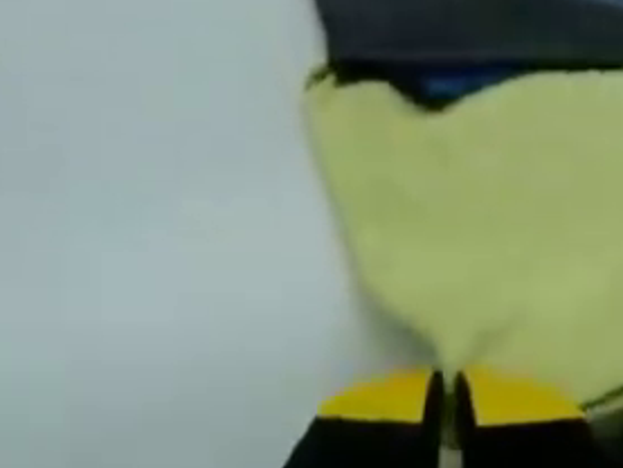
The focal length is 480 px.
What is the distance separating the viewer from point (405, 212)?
22.6 cm

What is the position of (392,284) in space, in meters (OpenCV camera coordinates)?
(0.035, 0.022, 0.209)

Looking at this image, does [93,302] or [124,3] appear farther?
[124,3]

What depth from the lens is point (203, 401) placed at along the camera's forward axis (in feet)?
0.639

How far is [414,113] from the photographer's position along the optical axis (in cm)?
25.3

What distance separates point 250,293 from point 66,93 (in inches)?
7.33

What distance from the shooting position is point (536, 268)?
0.201 m

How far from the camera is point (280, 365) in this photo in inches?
7.87

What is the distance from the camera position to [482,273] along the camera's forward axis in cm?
20.3

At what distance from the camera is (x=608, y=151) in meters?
0.234

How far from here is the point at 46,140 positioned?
0.850 feet

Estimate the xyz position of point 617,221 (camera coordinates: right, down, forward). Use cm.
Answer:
(15.7, -0.3, 21.1)

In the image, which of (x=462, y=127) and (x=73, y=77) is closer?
(x=462, y=127)

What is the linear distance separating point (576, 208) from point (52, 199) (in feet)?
0.934

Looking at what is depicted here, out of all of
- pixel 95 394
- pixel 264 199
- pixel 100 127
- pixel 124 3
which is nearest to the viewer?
pixel 95 394

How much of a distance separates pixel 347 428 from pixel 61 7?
37.7cm

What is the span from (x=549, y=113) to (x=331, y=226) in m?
0.147

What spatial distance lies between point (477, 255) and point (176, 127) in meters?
0.174

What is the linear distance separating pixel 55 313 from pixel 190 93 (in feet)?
0.474

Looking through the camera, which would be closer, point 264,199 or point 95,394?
point 95,394

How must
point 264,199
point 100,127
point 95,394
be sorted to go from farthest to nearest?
point 100,127
point 264,199
point 95,394

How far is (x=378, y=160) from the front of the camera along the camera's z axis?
9.48 inches

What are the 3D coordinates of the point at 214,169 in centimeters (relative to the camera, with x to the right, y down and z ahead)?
(-5.1, -3.2, 24.4)
